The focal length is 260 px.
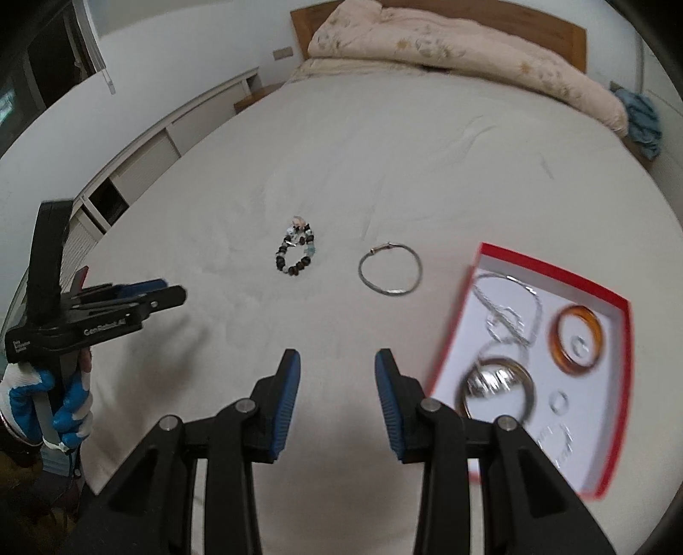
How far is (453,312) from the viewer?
0.780 ft

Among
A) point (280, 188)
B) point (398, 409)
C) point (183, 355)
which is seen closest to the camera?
point (398, 409)

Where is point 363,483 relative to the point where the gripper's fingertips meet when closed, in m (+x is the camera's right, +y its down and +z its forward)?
(0.019, 0.121, 0.040)

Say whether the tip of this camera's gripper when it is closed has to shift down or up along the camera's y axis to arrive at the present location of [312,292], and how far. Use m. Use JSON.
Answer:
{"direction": "up", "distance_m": 0.032}

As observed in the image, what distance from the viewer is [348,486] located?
169 mm

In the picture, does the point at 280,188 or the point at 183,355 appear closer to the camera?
the point at 183,355

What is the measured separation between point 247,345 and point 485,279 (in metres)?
0.26

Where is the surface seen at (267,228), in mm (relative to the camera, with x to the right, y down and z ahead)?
(-101, -86, 364)

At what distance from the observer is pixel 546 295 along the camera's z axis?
0.22 m

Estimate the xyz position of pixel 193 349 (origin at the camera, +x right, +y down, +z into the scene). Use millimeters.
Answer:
(-172, 73, 273)

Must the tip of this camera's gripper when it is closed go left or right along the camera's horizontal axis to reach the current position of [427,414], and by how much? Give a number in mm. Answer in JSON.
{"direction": "right", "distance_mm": 27}

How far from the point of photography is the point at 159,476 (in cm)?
4.3

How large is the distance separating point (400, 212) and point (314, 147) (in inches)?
11.52

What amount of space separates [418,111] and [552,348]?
2.055 ft

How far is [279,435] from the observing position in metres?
0.07

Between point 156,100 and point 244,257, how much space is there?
142.4 centimetres

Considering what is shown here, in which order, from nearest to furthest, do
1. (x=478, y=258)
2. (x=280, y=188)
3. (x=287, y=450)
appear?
(x=287, y=450)
(x=478, y=258)
(x=280, y=188)

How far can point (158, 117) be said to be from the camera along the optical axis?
0.96 metres

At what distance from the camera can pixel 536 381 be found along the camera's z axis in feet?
0.58

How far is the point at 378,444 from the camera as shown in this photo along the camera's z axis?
0.19 metres

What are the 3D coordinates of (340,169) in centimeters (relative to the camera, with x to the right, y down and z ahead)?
(0.4, -20.3, 42.0)

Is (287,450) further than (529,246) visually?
No

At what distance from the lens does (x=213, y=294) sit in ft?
1.03

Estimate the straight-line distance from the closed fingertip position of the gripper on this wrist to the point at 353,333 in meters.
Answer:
0.12

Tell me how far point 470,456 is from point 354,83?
1.17 metres

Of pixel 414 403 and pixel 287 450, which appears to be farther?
pixel 287 450

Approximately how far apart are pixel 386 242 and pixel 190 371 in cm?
27.5
